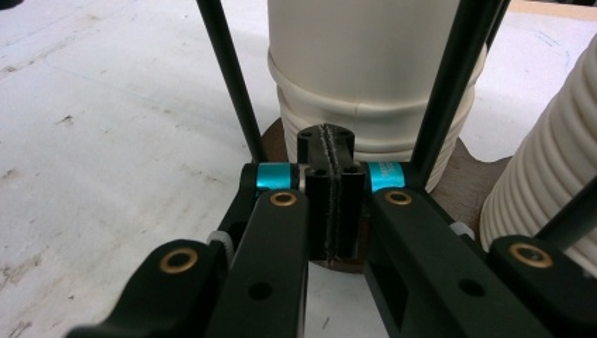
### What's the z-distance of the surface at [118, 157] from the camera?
Roughly 18.5 cm.

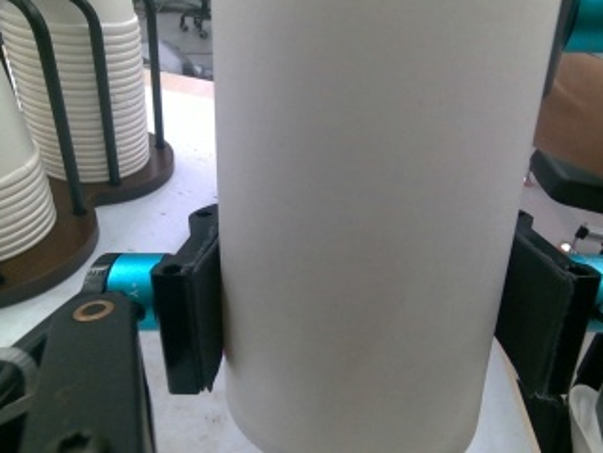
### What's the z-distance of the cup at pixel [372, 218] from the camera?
Roughly 6.2 cm.

